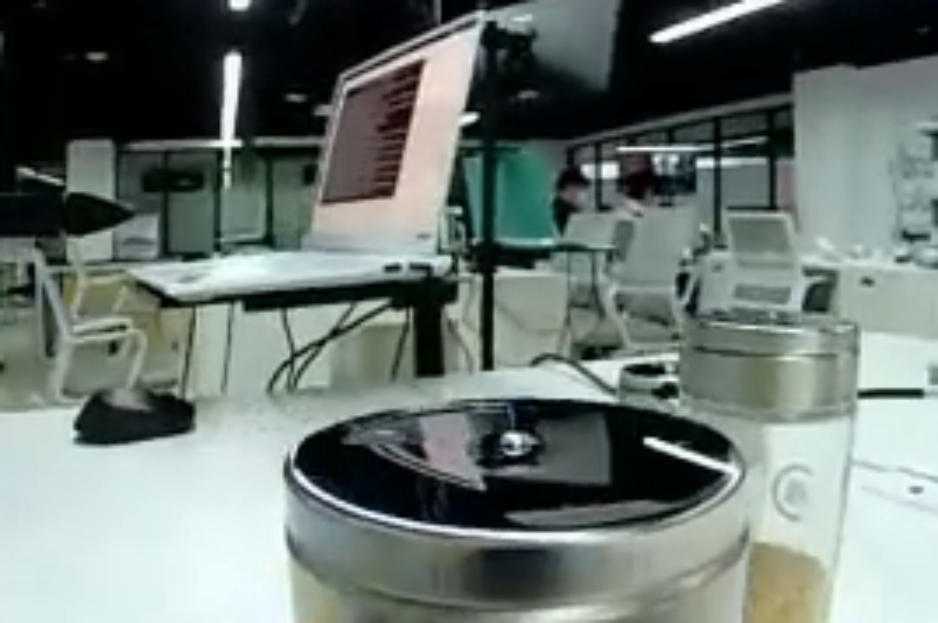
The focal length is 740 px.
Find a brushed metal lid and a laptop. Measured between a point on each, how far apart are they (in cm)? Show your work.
Brushed metal lid: pixel (778, 365), depth ≈ 18.8 cm
Laptop: pixel (397, 106), depth ≈ 77.8 cm
Gap across the image ≈ 32.8 cm
Depth gap = 77.8 - 18.8 = 59.0 cm
Distance = √(gap across the image² + depth gap²) = √(32.8² + 59.0²) = 67.5 cm
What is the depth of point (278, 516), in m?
0.38
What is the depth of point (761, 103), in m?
5.29
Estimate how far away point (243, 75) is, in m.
4.83
